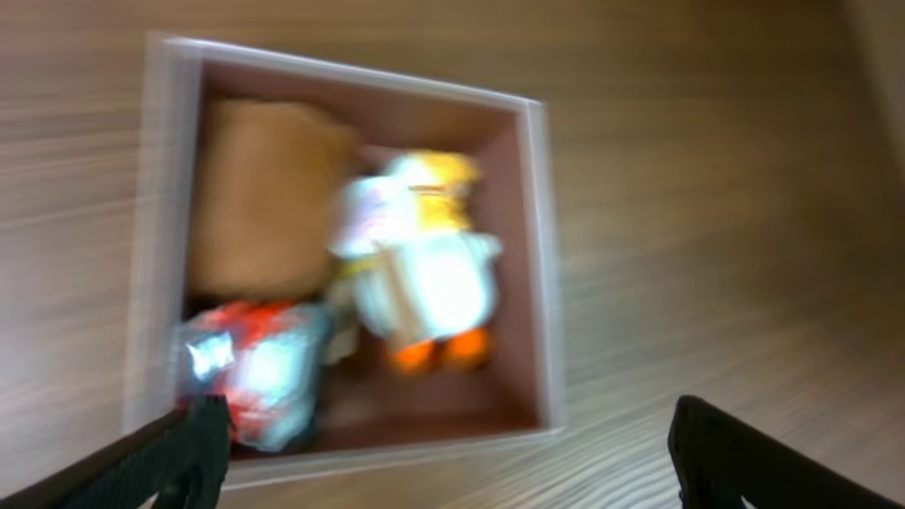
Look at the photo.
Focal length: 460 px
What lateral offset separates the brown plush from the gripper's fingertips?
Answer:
left by 8.2 cm
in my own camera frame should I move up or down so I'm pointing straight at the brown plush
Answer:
up
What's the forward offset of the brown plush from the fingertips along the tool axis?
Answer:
13.7 cm
